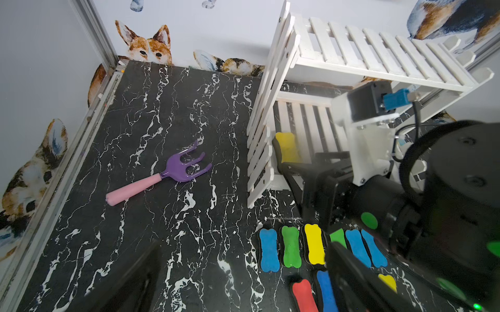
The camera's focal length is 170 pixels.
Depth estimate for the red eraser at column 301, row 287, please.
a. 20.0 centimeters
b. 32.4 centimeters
b
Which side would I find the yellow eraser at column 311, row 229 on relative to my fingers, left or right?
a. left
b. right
b
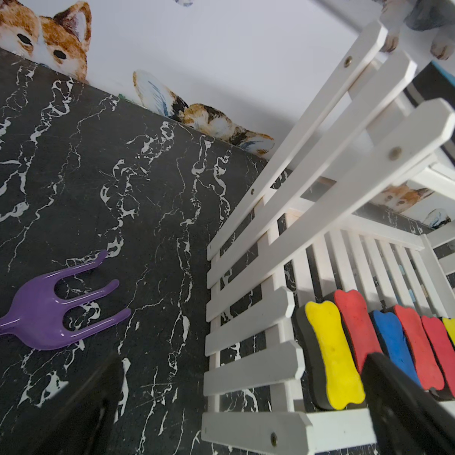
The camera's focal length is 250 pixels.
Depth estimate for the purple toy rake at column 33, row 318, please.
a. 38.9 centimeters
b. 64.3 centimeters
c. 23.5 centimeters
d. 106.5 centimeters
c
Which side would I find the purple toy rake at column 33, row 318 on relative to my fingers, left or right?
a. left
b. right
a
